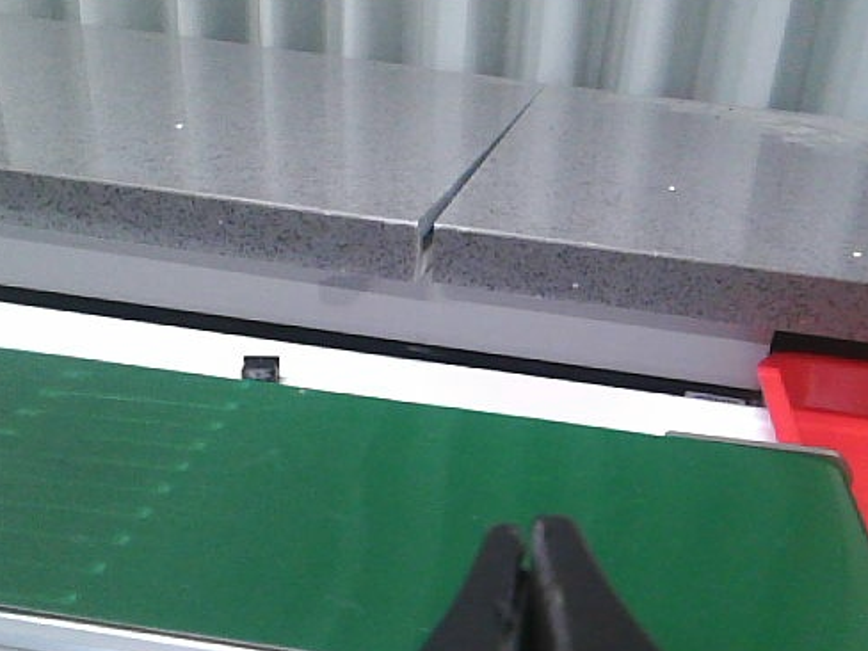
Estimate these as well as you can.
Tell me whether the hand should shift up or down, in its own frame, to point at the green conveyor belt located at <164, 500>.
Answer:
Down.
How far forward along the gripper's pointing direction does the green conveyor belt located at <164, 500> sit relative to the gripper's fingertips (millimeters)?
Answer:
Approx. 171 mm.
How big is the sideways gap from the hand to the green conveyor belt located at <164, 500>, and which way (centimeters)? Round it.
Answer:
Left 13 cm.
